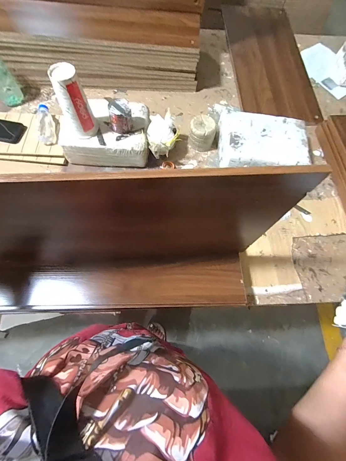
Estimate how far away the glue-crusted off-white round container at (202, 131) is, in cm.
75.6
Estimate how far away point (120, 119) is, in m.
0.604
